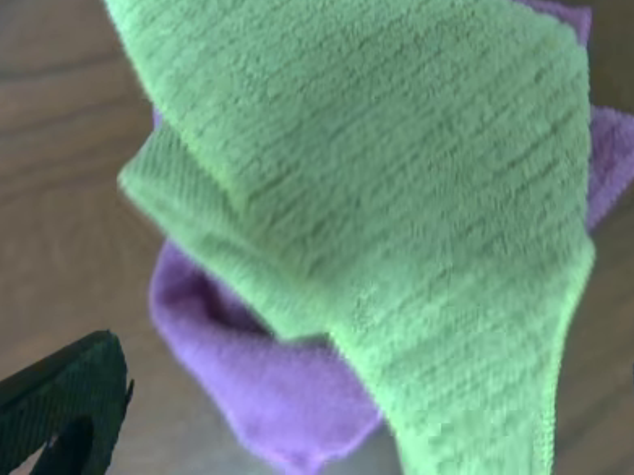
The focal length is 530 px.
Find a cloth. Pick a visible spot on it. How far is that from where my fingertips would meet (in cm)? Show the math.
Where the fingertips would meet: pixel (370, 374), depth ≈ 9.5 cm
Cloth: pixel (360, 166), depth ≈ 14.0 cm
Ahead = object depth - fingertip depth = 14.0 - 9.5 = 4.5 cm
Right of the fingertips ≈ -0.3 cm
Down from the fingertips ≈ -3.9 cm
Distance = √(ahead² + right² + down²) = √(4.5² + (-0.3)² + (-3.9)²) = 6.0 cm
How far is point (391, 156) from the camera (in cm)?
14.1
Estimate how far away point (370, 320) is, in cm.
13.9
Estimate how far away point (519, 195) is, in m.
0.143
